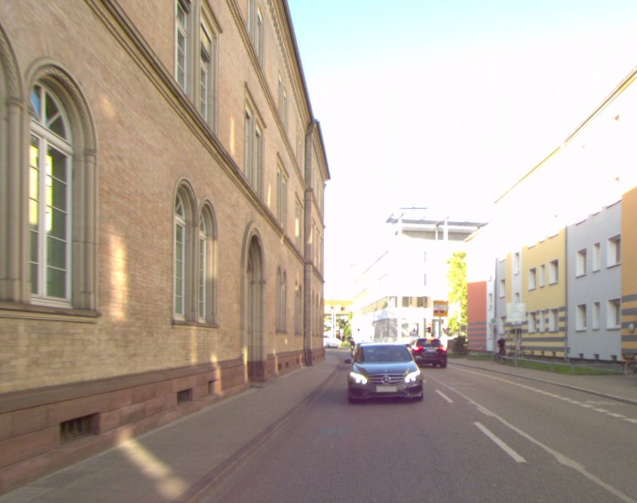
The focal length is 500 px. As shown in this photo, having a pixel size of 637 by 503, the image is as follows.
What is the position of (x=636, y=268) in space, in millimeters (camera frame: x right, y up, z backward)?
(12826, -621, -19077)

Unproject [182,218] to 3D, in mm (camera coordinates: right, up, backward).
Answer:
(-2663, 588, -10851)

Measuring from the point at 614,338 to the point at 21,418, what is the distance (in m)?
22.1

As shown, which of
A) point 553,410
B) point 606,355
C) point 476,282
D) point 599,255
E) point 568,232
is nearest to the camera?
point 553,410

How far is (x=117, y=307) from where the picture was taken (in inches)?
293

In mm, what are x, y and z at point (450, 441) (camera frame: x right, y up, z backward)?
(2124, -3022, -7484)

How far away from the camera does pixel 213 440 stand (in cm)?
782

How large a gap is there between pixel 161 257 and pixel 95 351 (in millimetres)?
2624

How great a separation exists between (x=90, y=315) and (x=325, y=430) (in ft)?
14.5

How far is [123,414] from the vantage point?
7.20m

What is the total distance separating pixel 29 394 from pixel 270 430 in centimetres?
424

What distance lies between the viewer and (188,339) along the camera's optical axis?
10.1 m

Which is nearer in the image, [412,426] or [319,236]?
[412,426]

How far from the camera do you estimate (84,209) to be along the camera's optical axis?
690cm

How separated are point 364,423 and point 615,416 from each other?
554 cm

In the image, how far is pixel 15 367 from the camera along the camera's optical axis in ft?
17.5

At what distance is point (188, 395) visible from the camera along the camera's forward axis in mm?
9692

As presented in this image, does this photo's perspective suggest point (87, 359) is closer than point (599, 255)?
Yes

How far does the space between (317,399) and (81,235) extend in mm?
8874

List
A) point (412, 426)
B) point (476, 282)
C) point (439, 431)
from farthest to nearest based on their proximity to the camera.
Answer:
1. point (476, 282)
2. point (412, 426)
3. point (439, 431)

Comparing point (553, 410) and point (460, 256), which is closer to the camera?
point (553, 410)

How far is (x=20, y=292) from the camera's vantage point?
5.62 m

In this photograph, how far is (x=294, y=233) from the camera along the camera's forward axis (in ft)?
82.1
